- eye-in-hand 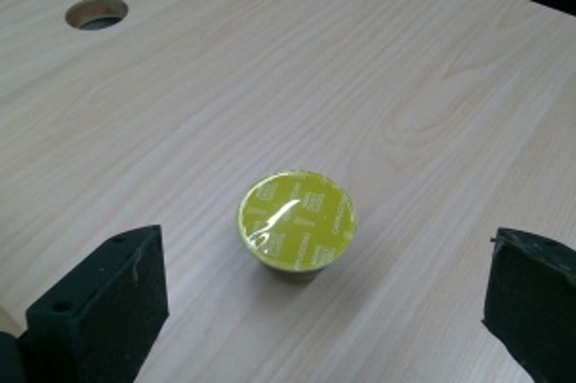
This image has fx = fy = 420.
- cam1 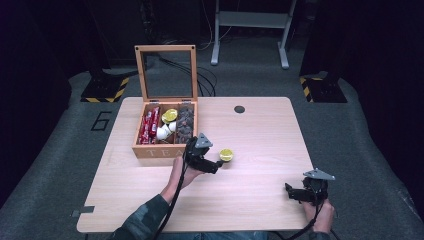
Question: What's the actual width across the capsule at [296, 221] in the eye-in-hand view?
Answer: My estimate is 0.052 m.

